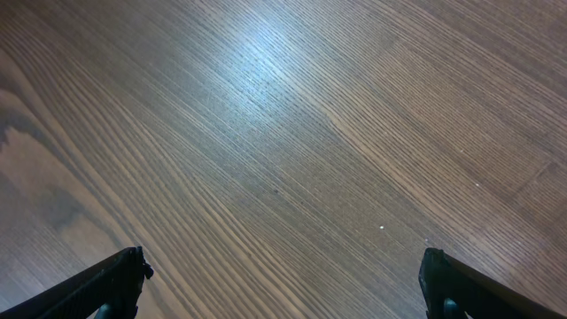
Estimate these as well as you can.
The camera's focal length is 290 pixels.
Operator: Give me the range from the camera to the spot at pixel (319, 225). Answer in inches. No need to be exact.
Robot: about 10 inches
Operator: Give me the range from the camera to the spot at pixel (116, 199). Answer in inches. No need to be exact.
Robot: about 12 inches
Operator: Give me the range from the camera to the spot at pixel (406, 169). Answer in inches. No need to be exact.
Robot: about 10 inches
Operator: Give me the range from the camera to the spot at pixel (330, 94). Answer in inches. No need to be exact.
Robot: about 10 inches
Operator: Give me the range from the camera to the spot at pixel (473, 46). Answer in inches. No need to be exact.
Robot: about 10 inches
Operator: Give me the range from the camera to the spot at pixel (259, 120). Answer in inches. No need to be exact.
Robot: about 11 inches
